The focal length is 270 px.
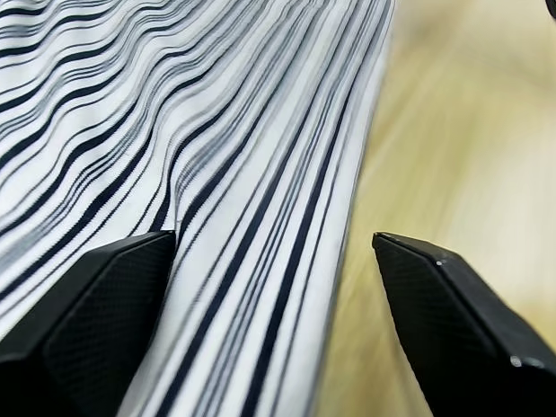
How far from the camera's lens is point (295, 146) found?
131mm

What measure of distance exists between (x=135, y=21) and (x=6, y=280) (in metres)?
0.151

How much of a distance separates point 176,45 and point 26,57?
0.072 meters

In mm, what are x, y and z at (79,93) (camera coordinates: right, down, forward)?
(-91, -53, 129)

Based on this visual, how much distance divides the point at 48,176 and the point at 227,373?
0.099m

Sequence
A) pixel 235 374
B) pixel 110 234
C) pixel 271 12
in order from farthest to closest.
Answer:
1. pixel 271 12
2. pixel 110 234
3. pixel 235 374

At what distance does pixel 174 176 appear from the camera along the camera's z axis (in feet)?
0.374

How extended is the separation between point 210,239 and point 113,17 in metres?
0.150

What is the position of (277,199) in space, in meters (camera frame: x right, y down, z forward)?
(0.000, -0.004, 0.112)

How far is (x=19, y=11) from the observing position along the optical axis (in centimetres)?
15.1

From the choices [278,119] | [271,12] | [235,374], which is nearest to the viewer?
[235,374]

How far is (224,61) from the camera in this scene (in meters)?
0.159

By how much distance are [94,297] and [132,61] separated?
13.3 cm

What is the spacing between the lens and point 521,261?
11.4 centimetres

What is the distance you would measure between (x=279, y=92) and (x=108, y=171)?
0.307 feet

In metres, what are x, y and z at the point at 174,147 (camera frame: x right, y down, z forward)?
(-0.045, -0.026, 0.122)

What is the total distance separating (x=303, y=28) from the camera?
190mm

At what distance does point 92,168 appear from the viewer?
111 millimetres

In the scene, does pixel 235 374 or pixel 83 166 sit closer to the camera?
pixel 235 374

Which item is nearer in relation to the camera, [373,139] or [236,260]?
[236,260]

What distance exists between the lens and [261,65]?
0.534ft

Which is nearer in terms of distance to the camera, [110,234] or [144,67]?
[110,234]

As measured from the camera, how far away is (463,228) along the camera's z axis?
115 millimetres
